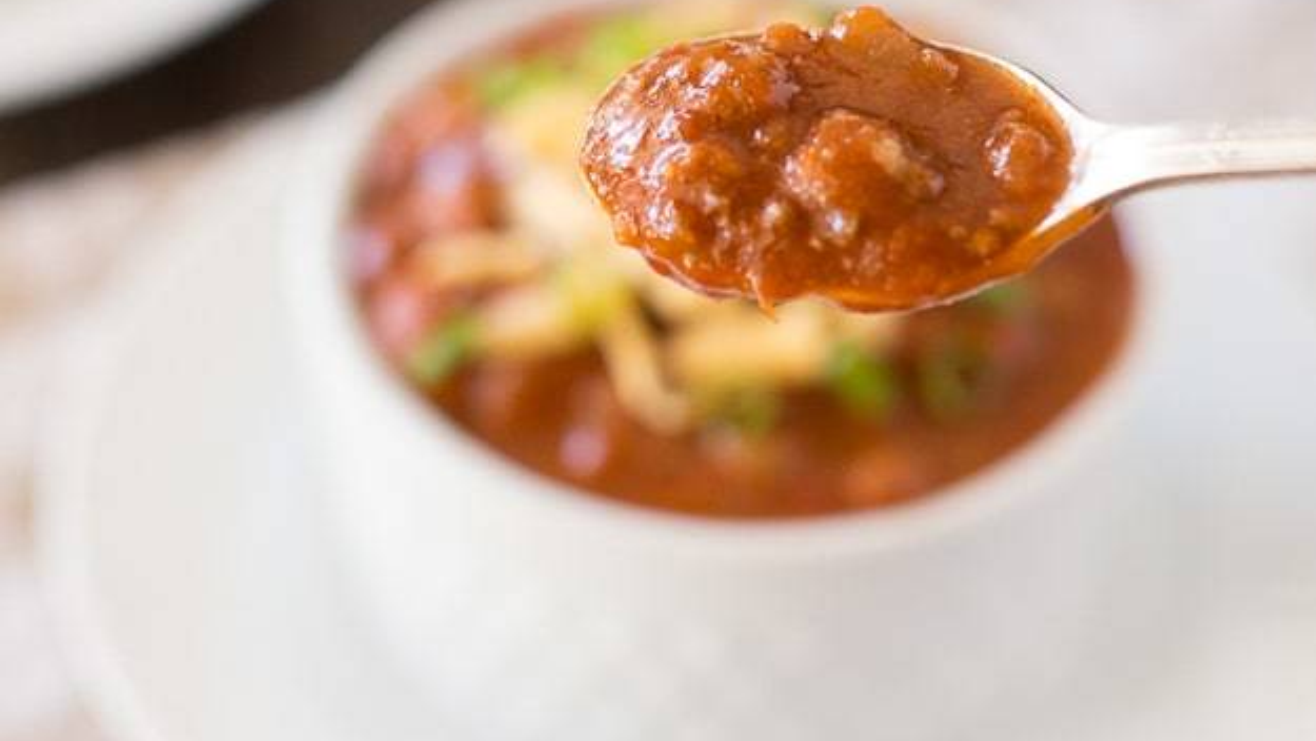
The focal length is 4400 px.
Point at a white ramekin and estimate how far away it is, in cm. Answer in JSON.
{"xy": [681, 588], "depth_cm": 55.0}
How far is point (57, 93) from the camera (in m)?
0.685
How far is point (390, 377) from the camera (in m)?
0.569
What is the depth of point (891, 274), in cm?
47.7
